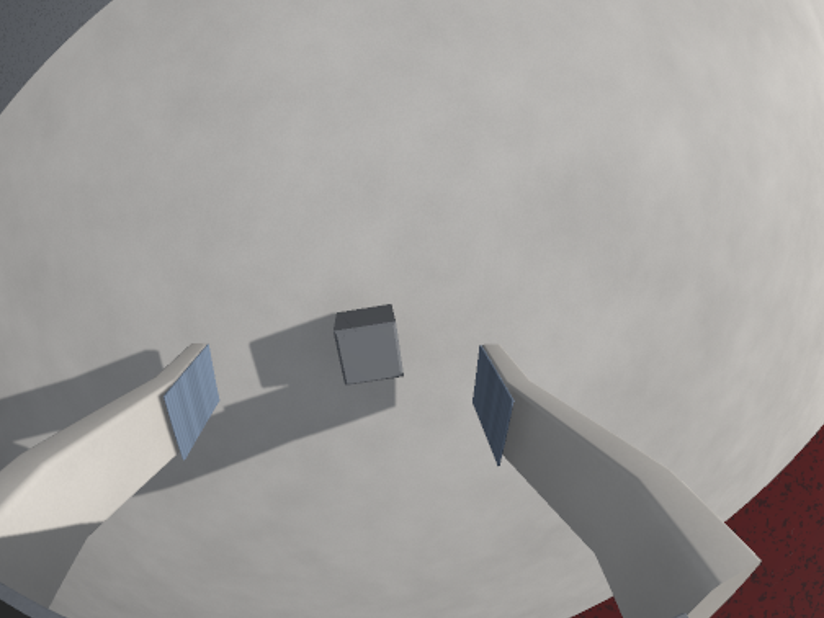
Aligning the TCP with the spot at column 541, row 509 requires a shift to the right.
The gripper is lined up with the cube at column 368, row 344 once it moves 0.4 inches right and 0.5 inches up.
In the pointing direction, the distance still to close between the jaws and the spot at column 541, row 509 is 0.7 inches.
In the wrist camera view, aligning the jaws with the spot at column 87, row 574 takes a move of 8.9 inches left and 8.4 inches down.
